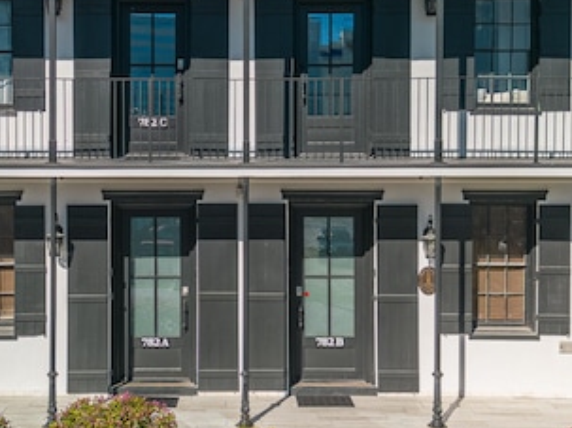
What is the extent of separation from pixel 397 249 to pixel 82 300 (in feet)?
13.9

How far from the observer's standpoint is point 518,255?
999 centimetres

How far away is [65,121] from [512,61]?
6.10 m

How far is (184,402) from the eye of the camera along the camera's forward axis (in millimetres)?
9166

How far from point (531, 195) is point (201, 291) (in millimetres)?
4570

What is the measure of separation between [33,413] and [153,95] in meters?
4.35

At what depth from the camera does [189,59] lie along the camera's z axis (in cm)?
926

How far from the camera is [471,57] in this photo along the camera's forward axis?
9.61 metres

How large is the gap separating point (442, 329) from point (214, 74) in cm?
455

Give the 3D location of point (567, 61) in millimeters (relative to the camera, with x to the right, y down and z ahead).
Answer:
(3731, -2060, 9716)

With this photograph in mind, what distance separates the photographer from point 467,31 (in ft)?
31.4

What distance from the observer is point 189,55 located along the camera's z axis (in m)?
9.26

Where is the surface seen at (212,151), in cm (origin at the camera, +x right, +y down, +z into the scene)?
(-99, -83, 931)

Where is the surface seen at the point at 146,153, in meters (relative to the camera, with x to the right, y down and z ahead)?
(-1.89, -0.82, 9.39)

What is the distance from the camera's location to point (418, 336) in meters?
9.70

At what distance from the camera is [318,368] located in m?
9.81

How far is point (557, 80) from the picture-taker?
9.71 meters

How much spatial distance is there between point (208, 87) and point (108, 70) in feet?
4.40
